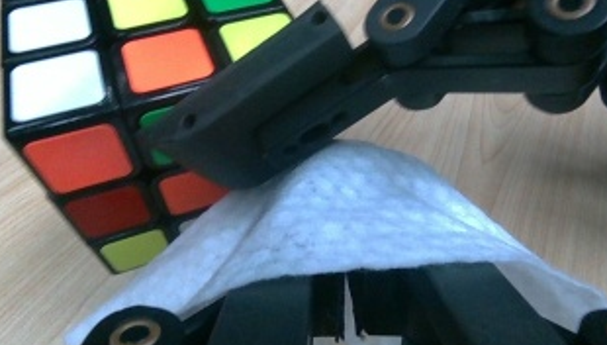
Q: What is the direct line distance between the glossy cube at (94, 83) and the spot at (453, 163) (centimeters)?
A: 20.1
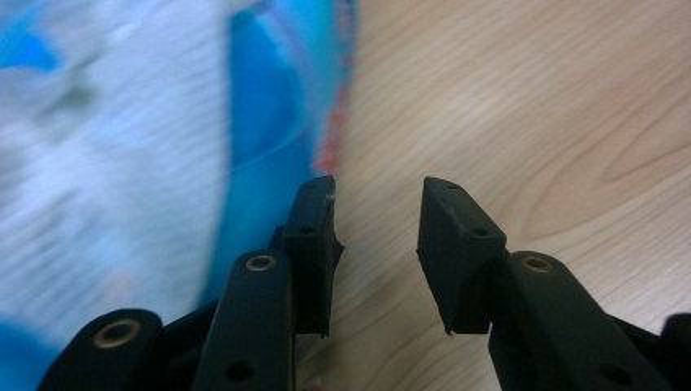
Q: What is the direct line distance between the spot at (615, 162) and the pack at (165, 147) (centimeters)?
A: 18.9
